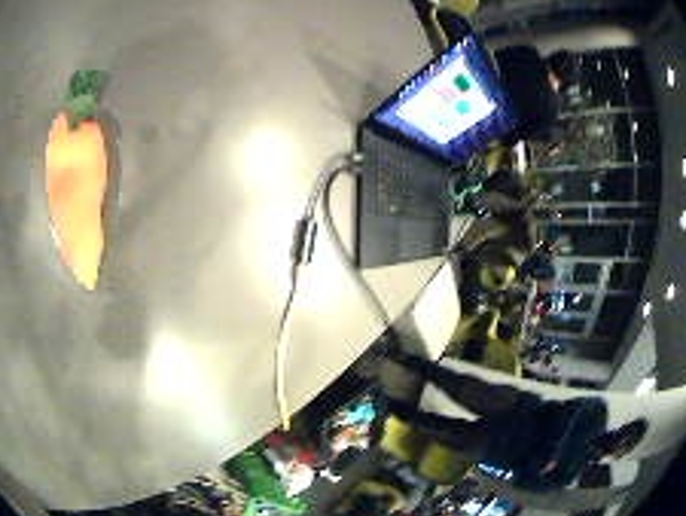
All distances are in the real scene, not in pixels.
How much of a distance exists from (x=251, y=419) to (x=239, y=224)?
0.283 meters

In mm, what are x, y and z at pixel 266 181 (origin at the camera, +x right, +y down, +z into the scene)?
(-97, -97, 272)

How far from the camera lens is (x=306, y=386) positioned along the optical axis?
0.348 metres

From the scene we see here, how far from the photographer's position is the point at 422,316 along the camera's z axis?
1.288 metres

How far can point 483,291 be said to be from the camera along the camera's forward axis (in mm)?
2609

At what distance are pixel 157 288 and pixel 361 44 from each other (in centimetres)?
56.0

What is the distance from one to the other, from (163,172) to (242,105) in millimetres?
131

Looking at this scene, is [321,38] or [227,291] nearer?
[227,291]

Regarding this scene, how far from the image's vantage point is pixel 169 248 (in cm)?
20.4

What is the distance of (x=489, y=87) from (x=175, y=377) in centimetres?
64.0

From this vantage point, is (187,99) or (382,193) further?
(382,193)

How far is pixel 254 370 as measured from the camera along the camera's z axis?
0.286 meters

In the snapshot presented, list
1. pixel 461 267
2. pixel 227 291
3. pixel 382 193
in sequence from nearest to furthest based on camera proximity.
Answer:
pixel 227 291
pixel 382 193
pixel 461 267

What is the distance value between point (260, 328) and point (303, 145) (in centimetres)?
26.1

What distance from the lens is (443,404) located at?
1.871m

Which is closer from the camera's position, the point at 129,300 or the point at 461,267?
the point at 129,300

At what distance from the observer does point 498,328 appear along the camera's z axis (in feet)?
10.077

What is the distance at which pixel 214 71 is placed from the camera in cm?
19.9

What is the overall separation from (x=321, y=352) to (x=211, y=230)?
252mm

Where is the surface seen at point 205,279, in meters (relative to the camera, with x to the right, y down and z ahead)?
(-0.155, 0.028, 0.235)

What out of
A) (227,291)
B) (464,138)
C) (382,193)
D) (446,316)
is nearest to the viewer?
(227,291)

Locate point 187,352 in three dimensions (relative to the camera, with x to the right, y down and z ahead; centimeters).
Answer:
(-17.8, 11.6, 22.5)

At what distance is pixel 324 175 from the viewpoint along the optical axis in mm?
330
